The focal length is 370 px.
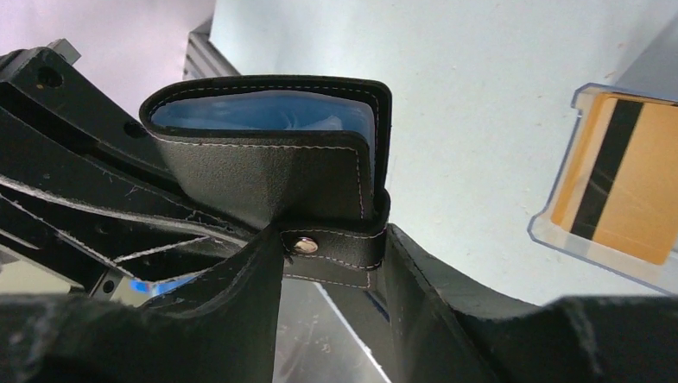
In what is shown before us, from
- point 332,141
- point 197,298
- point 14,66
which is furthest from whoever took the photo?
point 14,66

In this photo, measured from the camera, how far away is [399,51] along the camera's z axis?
1.141 feet

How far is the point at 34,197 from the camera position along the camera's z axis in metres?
0.14

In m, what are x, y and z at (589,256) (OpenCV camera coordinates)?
(0.158, 0.041, 0.235)

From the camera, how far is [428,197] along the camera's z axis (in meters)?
0.35

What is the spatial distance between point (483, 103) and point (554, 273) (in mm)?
141

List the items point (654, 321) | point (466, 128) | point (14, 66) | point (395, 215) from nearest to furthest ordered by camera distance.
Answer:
point (654, 321)
point (14, 66)
point (466, 128)
point (395, 215)

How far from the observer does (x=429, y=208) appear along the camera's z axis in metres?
0.35

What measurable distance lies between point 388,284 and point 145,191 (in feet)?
0.33

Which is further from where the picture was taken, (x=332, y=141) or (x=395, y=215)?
(x=395, y=215)

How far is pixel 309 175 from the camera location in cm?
10.9

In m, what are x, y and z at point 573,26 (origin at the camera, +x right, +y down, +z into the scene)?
(0.156, -0.110, 0.245)

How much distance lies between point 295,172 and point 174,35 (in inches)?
26.10

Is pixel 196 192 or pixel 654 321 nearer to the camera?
pixel 654 321

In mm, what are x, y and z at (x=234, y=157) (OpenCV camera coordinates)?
(-31, -10, 108)

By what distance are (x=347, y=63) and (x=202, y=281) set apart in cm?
35.1

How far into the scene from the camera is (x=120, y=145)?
0.14 meters

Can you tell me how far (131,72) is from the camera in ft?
2.13

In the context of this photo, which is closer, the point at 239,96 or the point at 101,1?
the point at 239,96

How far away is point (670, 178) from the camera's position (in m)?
0.20

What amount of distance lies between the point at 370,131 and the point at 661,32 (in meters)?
0.22

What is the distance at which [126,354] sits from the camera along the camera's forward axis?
0.135 feet

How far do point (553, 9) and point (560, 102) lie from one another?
0.06 m
